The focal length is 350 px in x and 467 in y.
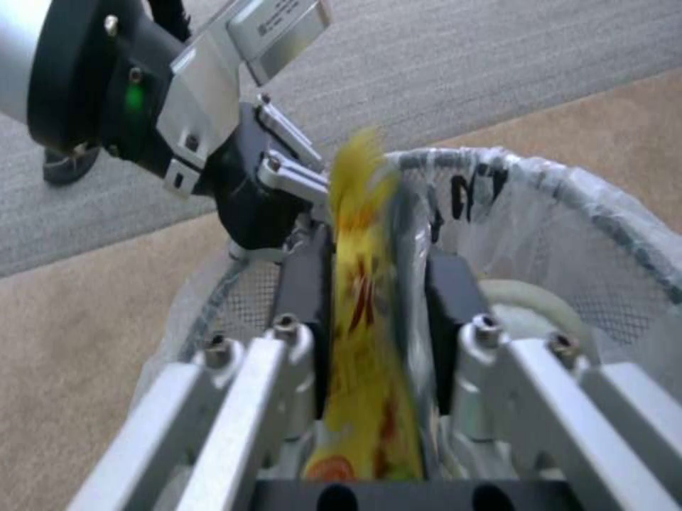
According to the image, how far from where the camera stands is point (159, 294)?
0.612m

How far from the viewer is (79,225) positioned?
2.348 ft

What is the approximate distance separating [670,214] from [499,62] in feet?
1.690

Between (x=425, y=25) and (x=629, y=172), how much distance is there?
2.364 ft

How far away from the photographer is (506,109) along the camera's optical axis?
31.38 inches

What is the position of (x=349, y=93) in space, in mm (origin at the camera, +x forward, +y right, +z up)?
(933, 22, 333)

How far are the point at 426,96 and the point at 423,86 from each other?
0.136 feet

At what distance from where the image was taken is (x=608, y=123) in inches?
28.22

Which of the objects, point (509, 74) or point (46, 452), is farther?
point (509, 74)

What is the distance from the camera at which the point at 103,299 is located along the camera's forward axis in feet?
2.059

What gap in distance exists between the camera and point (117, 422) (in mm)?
486

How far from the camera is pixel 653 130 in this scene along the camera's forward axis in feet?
2.254

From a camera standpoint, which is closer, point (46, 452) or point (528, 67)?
point (46, 452)

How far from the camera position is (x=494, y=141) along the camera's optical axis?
2.386 ft

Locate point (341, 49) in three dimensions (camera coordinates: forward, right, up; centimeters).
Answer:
(108.9, 0.0, 49.6)

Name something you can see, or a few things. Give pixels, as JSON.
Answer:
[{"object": "yellow wrapper", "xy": [363, 333]}]

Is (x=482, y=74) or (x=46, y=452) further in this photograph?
(x=482, y=74)

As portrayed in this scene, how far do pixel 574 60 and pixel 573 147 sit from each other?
324 mm
